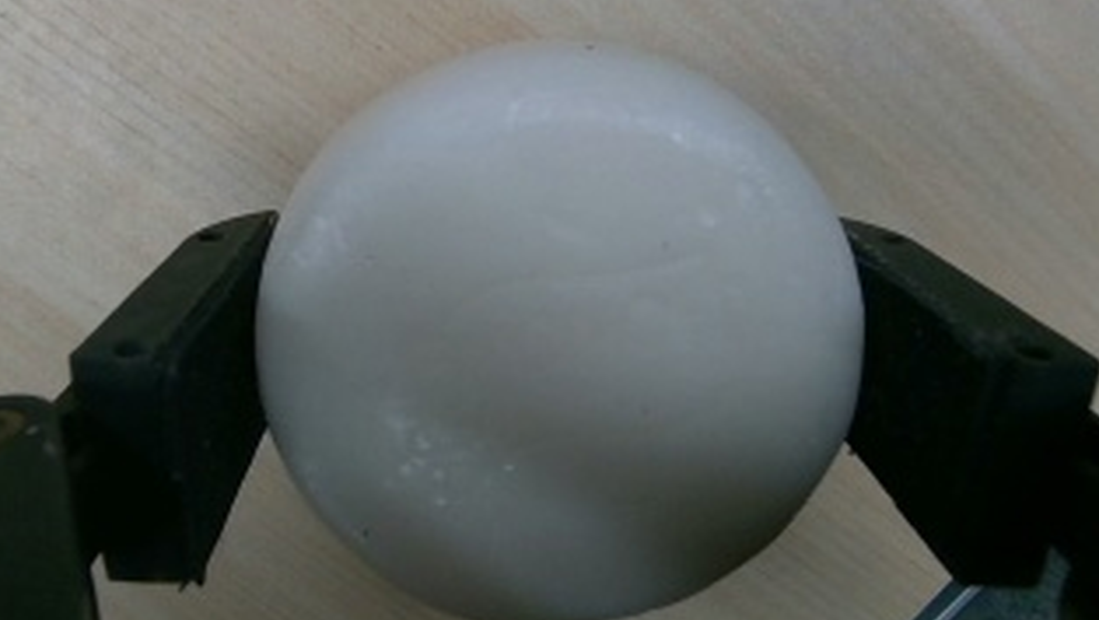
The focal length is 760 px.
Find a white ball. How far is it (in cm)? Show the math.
Position in the image: (561, 302)
Edges: (260, 336), (859, 336)
Apparent size = 859 - 260 = 599 px
Real size: about 6.2 cm
Distance from the camera = focal length * real size / apparent size = 760 * 6.2 / 599 = 7.9 cm
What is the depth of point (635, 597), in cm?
7.8
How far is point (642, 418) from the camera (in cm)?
7.3
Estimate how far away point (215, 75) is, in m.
0.118
